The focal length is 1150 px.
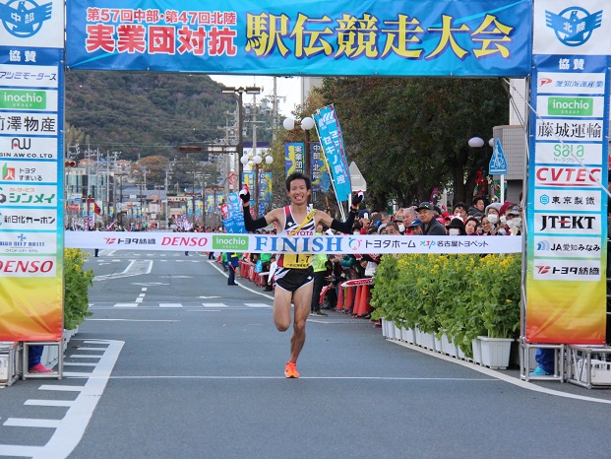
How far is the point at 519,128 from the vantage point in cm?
3377

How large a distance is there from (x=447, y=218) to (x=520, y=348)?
10871mm

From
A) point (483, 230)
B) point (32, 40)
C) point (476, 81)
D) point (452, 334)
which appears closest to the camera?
point (32, 40)

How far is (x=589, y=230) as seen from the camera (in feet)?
38.3

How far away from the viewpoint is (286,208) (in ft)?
38.6

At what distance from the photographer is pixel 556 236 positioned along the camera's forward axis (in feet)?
38.2

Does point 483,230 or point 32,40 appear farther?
point 483,230

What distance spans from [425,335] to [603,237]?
424 centimetres

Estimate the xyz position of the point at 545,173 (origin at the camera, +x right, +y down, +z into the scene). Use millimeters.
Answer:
(2419, -560, 11594)

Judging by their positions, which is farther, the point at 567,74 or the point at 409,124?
the point at 409,124

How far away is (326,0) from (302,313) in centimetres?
314

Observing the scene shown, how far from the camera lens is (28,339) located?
36.7 ft

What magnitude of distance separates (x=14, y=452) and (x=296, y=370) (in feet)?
16.2

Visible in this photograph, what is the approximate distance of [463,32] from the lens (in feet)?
38.1

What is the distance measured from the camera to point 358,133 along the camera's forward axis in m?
45.1

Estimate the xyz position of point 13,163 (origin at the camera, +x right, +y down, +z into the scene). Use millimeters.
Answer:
(-2834, -635, 11190)

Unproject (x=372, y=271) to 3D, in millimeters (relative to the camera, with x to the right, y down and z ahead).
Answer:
(1293, 808, 22258)

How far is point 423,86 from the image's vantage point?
133 ft

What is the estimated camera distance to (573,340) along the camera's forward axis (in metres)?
11.6

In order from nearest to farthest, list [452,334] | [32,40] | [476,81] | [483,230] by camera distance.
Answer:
1. [32,40]
2. [452,334]
3. [483,230]
4. [476,81]

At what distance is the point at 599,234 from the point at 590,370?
1493mm

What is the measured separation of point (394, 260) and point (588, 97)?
256 inches

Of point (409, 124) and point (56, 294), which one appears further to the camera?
point (409, 124)
